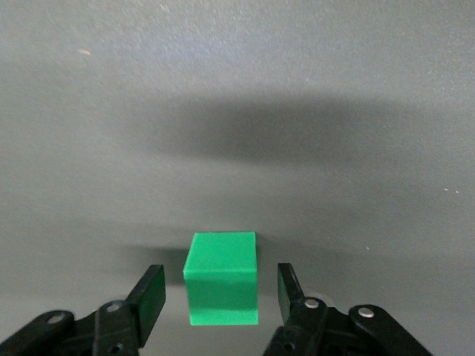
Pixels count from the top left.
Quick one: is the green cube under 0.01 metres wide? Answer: no
